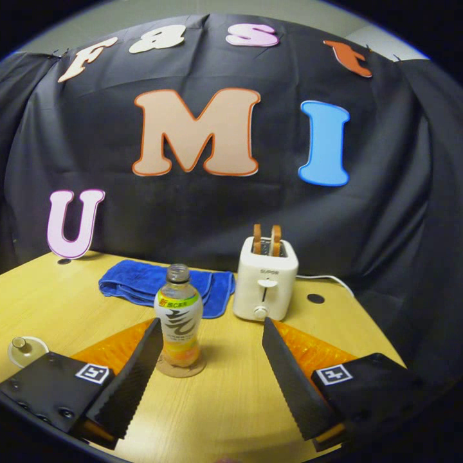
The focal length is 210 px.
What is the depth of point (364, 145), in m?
0.474
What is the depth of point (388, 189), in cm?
50.0
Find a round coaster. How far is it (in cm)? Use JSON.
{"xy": [179, 372], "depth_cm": 26.3}
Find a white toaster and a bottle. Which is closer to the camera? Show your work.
White toaster: at (267, 272), depth ≈ 38.7 cm
Bottle: at (179, 303), depth ≈ 22.2 cm
Depths: 22.2 < 38.7
Answer: bottle
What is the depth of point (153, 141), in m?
0.550
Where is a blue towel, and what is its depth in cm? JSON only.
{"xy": [132, 280], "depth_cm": 50.8}
